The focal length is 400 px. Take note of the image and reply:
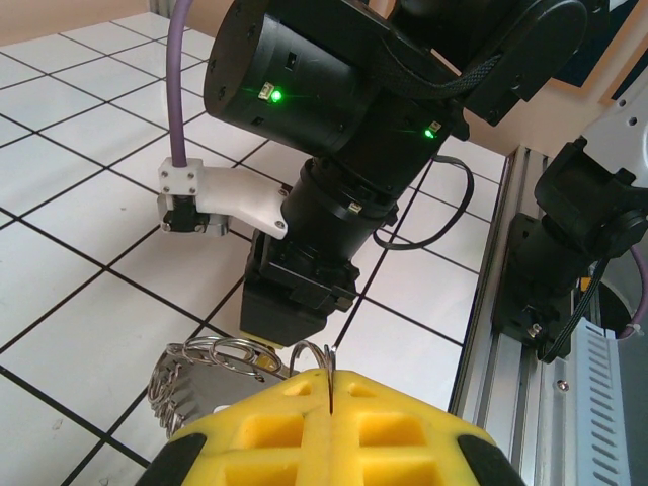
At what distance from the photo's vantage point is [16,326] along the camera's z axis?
11.25 inches

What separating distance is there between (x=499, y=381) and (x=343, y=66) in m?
0.289

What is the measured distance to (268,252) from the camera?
223 millimetres

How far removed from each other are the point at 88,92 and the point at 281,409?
0.580 m

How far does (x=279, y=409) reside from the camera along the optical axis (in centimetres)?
7.2

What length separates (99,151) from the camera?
0.438 meters

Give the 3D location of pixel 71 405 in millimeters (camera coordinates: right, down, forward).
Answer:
(-163, 104, 257)

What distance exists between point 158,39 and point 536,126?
0.639 m

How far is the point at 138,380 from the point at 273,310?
0.390 feet

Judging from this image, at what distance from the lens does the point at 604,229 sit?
1.063 feet

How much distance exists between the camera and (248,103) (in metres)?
0.160

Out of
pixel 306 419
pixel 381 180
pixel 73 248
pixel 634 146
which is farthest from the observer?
pixel 73 248

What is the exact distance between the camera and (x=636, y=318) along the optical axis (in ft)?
1.336

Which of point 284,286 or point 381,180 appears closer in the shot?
point 381,180

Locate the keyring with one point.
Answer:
[167,391]

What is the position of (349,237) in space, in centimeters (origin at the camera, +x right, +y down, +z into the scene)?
(1.6, -0.4, 22.5)

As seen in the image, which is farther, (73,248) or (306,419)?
(73,248)

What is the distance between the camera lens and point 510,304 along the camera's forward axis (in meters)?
0.386
